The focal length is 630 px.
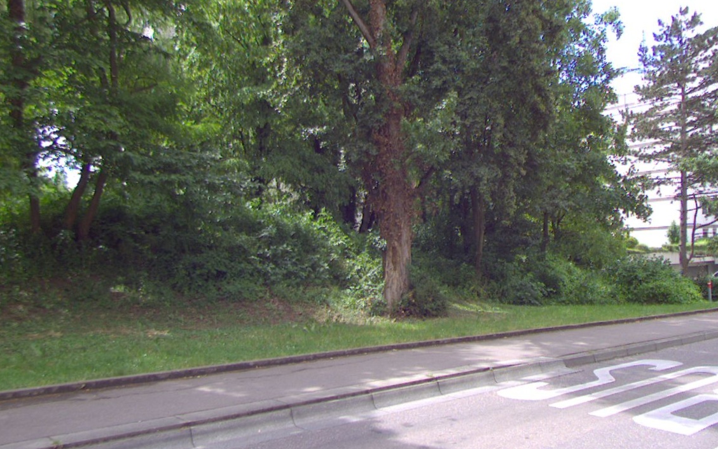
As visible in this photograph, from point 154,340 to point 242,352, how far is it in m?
2.08

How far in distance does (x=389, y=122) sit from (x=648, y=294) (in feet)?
40.1

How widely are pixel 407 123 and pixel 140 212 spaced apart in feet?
23.6

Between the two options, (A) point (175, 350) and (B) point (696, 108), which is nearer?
(A) point (175, 350)

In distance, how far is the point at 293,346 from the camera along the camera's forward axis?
28.5 feet

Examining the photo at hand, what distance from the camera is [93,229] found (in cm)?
1434

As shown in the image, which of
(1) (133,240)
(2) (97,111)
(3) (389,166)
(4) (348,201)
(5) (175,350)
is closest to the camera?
(5) (175,350)

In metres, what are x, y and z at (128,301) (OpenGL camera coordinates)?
(-4.32, -1.39, -11.83)

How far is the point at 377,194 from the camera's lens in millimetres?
13630

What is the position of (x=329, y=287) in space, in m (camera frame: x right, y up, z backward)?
(-0.68, -1.38, -14.23)

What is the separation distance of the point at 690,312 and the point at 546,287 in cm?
496

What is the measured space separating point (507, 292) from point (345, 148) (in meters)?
8.26

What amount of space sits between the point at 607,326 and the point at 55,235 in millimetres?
11277

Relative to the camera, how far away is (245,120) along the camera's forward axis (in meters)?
20.5

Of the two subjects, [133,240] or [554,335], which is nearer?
[554,335]

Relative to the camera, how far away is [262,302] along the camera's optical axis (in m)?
13.2

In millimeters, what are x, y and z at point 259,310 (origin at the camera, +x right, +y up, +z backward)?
(-2013, -1671, -12732)

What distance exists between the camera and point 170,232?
1398cm

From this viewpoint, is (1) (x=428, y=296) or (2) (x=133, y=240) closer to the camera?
(1) (x=428, y=296)

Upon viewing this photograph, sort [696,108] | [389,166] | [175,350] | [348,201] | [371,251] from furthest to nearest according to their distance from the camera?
[696,108] > [348,201] > [371,251] > [389,166] > [175,350]

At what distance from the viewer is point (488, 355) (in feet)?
28.0

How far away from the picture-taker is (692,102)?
28.6 meters

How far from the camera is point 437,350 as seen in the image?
358 inches
